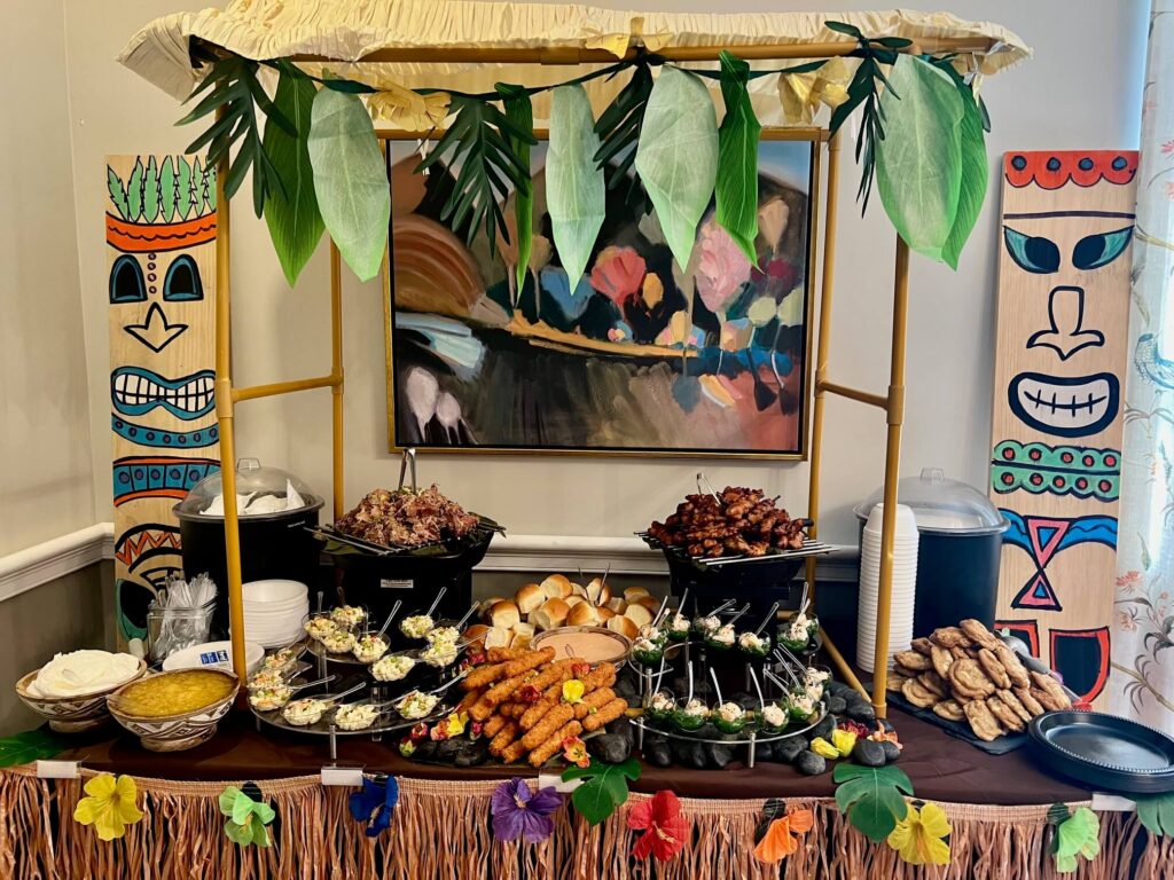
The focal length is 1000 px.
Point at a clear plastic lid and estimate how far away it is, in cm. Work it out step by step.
Position in the image: (941, 504)
Edges: (869, 495), (1007, 521)
Apparent size = sqrt((1007 - 869)**2 + (521 - 495)**2) = 140 px
Real size ~ 27.5 cm
Distance from the camera = focal length * real size / apparent size = 1000 * 27.5 / 140 = 196.4 cm
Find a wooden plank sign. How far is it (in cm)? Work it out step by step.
Position in the image: (1062, 400)
Edges: (1066, 151), (1066, 682)
Apparent size = 682 - 151 = 531 px
Real size ~ 110.6 cm
Distance from the camera = focal length * real size / apparent size = 1000 * 110.6 / 531 = 208.3 cm
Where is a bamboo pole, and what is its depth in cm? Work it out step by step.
Position in the image: (631, 54)
Edges: (296, 60), (988, 48)
Apparent size = sqrt((988 - 296)**2 + (60 - 48)**2) = 692 px
Real size ~ 105.5 cm
Distance from the camera = focal length * real size / apparent size = 1000 * 105.5 / 692 = 152.5 cm
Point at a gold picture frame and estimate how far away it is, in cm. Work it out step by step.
Position in the image: (642, 452)
Edges: (385, 360), (815, 297)
Apparent size = sqrt((815 - 385)**2 + (360 - 297)**2) = 435 px
Real size ~ 91.2 cm
Distance from the camera = focal length * real size / apparent size = 1000 * 91.2 / 435 = 209.7 cm
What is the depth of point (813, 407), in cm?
215.0
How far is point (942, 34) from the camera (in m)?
1.521
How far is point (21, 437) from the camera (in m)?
2.055
